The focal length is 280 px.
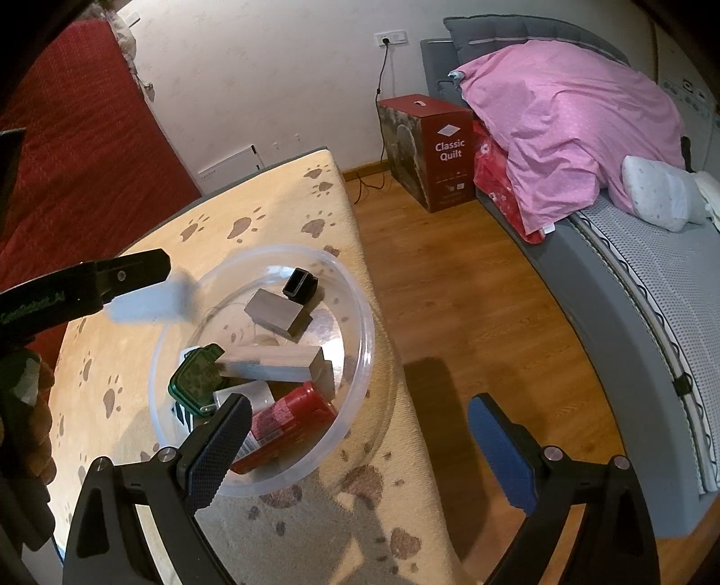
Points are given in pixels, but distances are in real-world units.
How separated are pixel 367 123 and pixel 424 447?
1.707 metres

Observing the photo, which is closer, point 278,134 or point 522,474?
point 522,474

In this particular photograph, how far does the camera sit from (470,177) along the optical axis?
1.191 meters

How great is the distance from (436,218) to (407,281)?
42.6 cm

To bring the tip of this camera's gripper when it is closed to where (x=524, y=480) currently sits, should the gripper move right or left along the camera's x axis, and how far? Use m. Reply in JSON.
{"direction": "right", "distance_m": 0.047}

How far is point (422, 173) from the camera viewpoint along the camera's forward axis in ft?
3.860

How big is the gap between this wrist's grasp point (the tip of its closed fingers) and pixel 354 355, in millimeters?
90

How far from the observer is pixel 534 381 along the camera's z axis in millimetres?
787

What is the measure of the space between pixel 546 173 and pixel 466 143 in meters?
0.477

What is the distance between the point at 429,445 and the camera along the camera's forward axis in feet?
2.524

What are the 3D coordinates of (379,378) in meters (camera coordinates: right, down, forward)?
(0.013, 0.046, 0.206)

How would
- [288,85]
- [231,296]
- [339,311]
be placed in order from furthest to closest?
[288,85]
[231,296]
[339,311]

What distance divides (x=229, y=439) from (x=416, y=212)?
1.431 m

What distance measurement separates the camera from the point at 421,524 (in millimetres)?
144

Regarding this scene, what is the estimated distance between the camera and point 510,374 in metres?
0.825

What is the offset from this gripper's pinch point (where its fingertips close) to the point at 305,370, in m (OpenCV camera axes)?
(-0.041, 0.001, 0.063)

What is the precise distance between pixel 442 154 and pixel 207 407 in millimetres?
1298

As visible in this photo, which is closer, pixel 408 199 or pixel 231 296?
pixel 231 296

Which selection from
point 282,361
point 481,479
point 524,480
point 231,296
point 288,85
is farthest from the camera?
point 288,85

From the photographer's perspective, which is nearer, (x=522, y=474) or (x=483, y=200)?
(x=522, y=474)

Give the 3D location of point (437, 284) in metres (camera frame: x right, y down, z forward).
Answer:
(0.302, -0.132, 1.082)

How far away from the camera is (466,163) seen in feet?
3.693

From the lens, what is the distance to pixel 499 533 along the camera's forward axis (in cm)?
56.0

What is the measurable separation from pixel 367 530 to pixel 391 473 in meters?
0.046

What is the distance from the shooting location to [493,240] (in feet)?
3.739

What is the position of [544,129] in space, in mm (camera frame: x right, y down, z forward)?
(609, -627, 616)

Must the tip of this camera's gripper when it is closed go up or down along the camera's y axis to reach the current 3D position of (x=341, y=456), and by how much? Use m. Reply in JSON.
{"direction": "down", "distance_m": 0.063}
